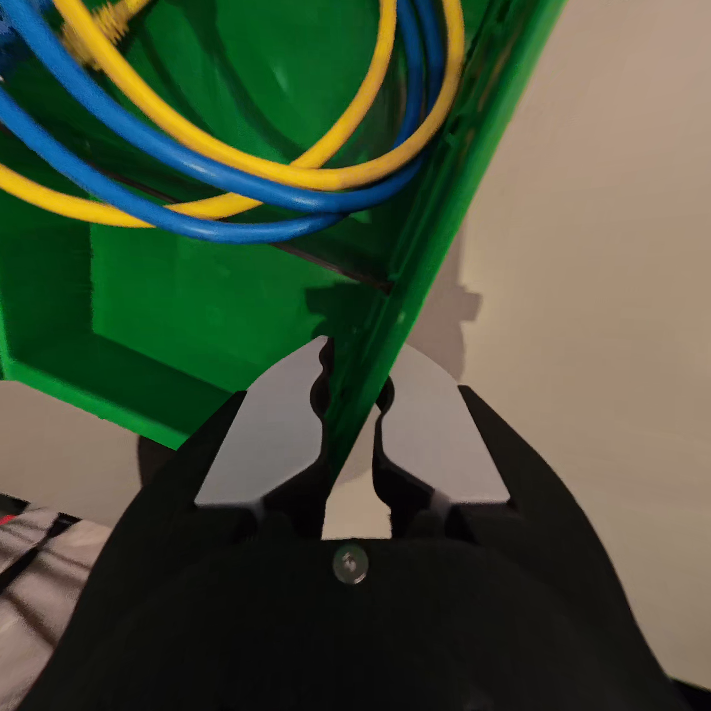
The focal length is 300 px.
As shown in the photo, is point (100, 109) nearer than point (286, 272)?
Yes

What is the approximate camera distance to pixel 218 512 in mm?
62

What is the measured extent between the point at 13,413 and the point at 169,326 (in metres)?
0.218

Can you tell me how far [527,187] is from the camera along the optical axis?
0.144 meters

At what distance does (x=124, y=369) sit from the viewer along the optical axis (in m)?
0.201

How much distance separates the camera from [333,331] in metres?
0.186

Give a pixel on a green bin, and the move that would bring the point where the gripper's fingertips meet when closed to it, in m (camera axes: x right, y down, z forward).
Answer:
(192, 315), offset (-0.108, -0.020, 0.056)

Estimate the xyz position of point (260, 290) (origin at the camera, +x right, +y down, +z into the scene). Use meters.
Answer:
(-0.059, -0.040, 0.185)

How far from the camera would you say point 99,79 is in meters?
0.152

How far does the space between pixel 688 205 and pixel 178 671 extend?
0.229 metres

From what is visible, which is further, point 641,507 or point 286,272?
point 641,507

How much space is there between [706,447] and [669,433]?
0.022 m

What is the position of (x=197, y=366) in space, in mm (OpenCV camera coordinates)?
(-113, 8, 213)

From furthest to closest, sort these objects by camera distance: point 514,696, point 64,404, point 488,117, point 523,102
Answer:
point 64,404
point 523,102
point 488,117
point 514,696

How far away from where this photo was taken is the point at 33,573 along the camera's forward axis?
1.211 feet

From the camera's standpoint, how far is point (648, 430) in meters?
0.178

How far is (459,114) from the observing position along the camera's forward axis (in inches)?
3.74

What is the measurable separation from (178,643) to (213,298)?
0.183m

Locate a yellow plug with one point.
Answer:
[111, 26]
